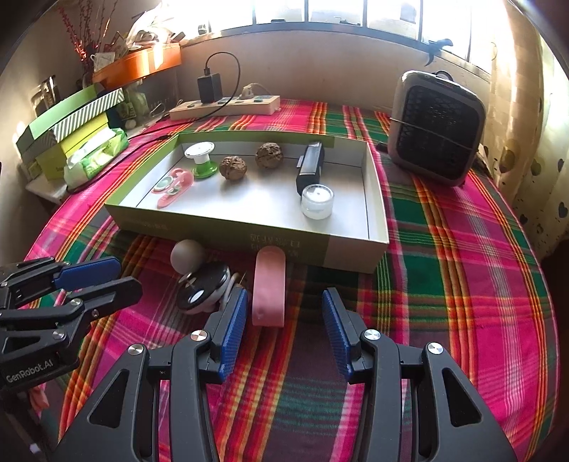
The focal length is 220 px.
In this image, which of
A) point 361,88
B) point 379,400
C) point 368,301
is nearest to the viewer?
point 379,400

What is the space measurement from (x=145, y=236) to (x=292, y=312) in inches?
5.79

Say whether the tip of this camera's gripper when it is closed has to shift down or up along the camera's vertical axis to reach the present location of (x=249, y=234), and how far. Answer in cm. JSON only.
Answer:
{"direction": "up", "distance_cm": 3.9}

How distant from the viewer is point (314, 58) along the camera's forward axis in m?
0.39

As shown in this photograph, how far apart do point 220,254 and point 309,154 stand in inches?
4.99

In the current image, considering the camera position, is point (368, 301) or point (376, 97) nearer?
point (368, 301)

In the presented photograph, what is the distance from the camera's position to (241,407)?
0.09 meters

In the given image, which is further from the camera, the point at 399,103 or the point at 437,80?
the point at 399,103

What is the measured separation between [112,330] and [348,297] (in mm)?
175

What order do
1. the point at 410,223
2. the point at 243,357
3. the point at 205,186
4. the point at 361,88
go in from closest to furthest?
the point at 243,357 < the point at 410,223 < the point at 205,186 < the point at 361,88

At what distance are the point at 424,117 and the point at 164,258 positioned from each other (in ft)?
0.97

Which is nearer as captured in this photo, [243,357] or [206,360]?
[206,360]

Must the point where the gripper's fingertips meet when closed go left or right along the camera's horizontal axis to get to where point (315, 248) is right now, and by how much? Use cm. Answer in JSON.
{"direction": "right", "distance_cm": 1.9}

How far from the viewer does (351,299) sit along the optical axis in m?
0.14

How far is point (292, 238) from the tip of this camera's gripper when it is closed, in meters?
0.04

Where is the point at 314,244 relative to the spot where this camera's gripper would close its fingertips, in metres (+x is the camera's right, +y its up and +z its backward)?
(0.018, 0.033, -0.003)

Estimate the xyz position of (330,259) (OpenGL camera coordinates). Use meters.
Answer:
(0.031, -0.014, -0.142)

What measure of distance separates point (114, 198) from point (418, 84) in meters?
0.34

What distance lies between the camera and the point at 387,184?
0.22m

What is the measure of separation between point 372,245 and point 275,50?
1.814 feet

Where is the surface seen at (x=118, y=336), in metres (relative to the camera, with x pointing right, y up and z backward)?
(-0.119, -0.071, -0.114)

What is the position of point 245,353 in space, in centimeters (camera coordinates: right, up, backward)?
(-2.2, -6.8, -11.5)

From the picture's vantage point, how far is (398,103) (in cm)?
19.2

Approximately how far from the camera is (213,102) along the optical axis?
0.39 metres

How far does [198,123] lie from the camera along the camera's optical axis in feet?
1.23

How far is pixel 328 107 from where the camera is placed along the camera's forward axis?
419 mm

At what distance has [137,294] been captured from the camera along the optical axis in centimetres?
11.2
